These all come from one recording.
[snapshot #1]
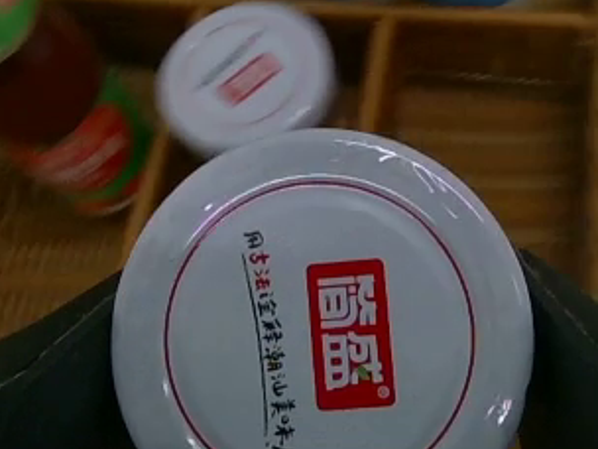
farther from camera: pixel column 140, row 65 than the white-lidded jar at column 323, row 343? Yes
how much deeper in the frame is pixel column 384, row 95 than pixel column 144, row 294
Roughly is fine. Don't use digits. Twenty-one centimetres
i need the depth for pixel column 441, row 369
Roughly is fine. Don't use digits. Eleven centimetres
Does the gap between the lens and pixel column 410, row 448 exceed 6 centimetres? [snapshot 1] Yes
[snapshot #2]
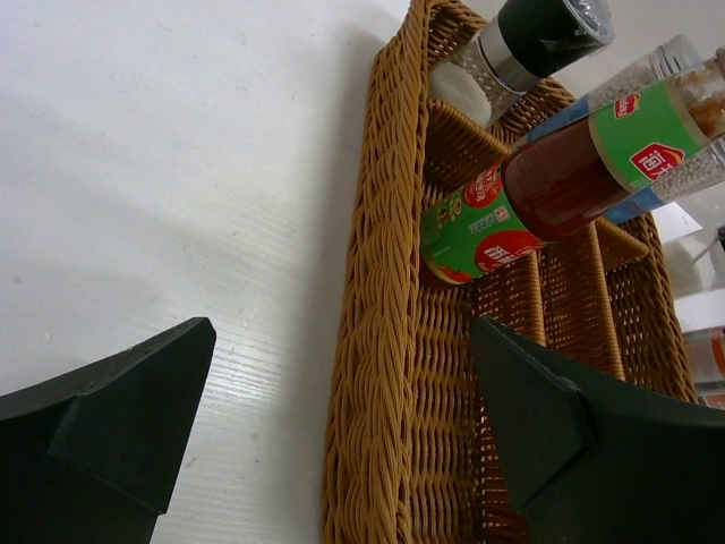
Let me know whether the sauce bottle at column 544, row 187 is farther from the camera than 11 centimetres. Yes
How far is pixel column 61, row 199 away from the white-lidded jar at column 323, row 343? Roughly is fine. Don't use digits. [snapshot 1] Thirty centimetres
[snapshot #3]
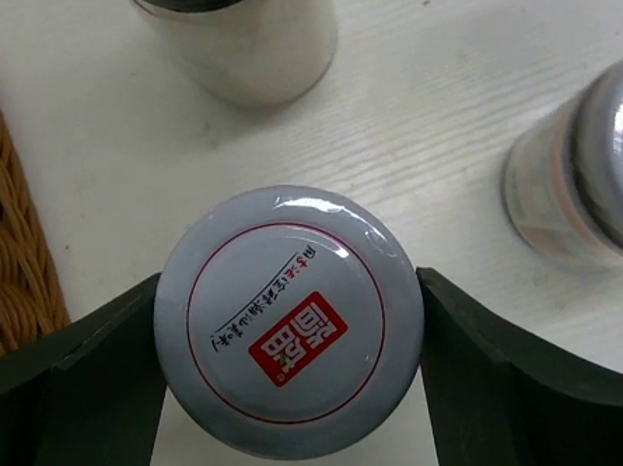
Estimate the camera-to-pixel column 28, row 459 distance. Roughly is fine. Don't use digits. Seven centimetres
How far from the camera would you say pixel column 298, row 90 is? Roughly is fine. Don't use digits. Twenty-two centimetres
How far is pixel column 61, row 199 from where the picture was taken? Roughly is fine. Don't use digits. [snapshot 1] Thirty-eight centimetres
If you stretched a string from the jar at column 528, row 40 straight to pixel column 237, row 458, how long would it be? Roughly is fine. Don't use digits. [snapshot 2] Twenty-seven centimetres
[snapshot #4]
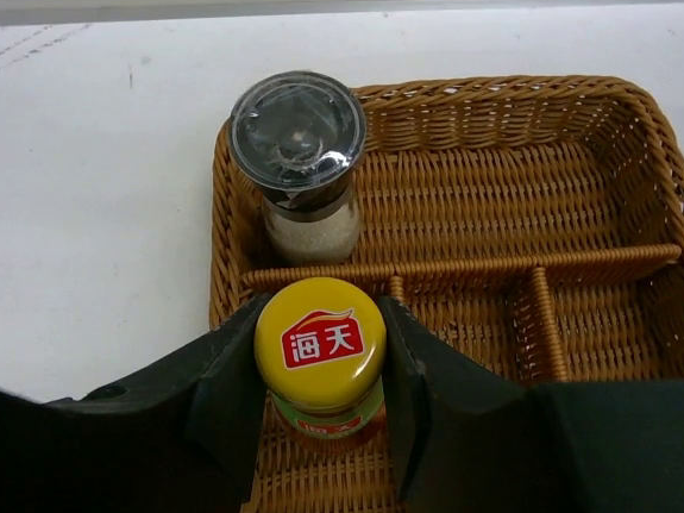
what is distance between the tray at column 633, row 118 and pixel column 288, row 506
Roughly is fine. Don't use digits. Thirty-three centimetres
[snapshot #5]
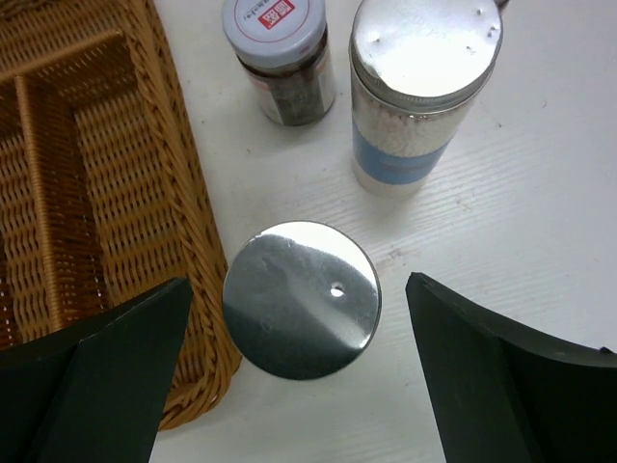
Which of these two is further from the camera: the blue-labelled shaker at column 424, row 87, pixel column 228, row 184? Pixel column 228, row 184
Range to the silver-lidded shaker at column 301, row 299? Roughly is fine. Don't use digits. Thirteen centimetres
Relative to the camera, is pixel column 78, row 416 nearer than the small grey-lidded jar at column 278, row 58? Yes
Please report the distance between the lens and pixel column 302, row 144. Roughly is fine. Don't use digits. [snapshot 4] Twenty-one centimetres
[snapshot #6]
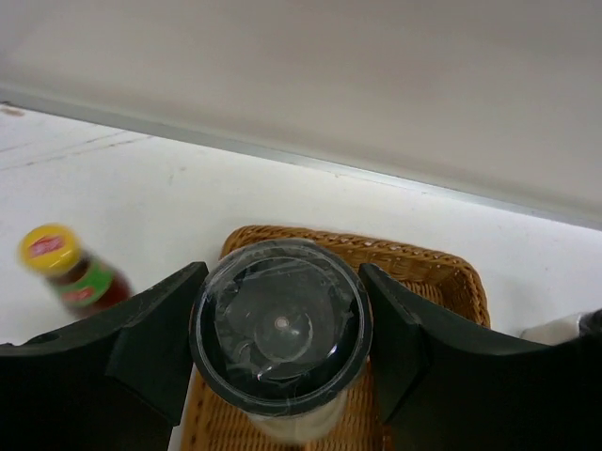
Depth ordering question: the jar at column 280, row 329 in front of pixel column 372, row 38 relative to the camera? Yes
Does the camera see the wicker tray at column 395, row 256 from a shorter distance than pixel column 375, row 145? Yes
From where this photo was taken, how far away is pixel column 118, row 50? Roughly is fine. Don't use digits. Forty-three centimetres
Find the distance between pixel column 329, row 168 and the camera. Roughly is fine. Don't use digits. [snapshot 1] Eleven centimetres
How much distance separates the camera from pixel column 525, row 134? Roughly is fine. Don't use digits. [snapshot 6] Forty-four centimetres
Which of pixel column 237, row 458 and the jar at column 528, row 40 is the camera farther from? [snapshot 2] The jar at column 528, row 40
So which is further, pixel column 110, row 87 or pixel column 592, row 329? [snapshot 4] Pixel column 110, row 87
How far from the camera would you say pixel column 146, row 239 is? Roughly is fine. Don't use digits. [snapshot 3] Twenty-three centimetres
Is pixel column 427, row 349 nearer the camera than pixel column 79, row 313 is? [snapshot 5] Yes
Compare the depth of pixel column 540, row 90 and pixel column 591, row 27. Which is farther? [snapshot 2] Pixel column 540, row 90
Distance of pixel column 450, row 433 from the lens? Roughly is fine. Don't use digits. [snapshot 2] Twenty-six centimetres
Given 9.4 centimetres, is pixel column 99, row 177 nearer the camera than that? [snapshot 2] No
